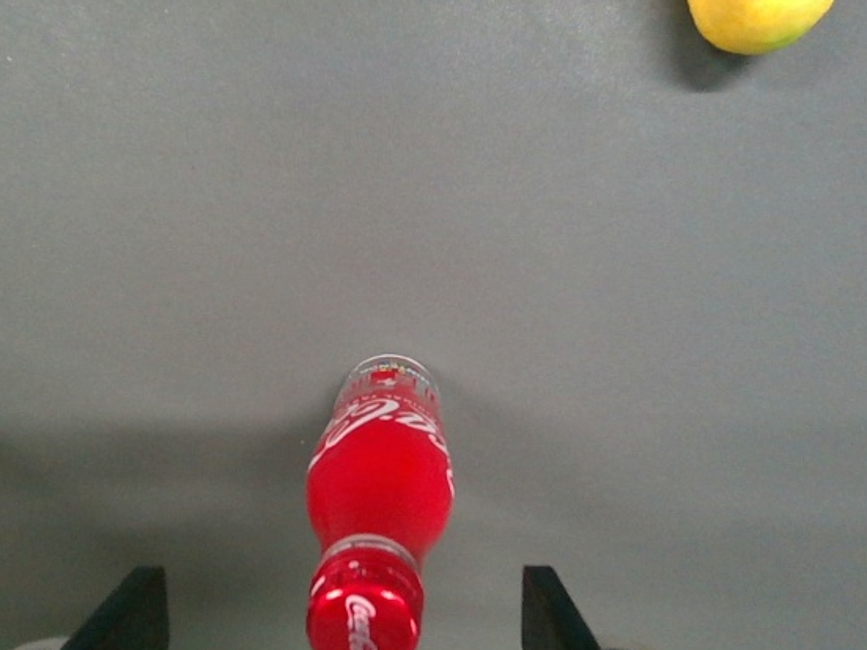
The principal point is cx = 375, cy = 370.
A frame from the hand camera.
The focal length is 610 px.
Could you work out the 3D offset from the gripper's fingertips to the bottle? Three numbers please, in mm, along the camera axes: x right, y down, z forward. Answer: (11, -18, 28)
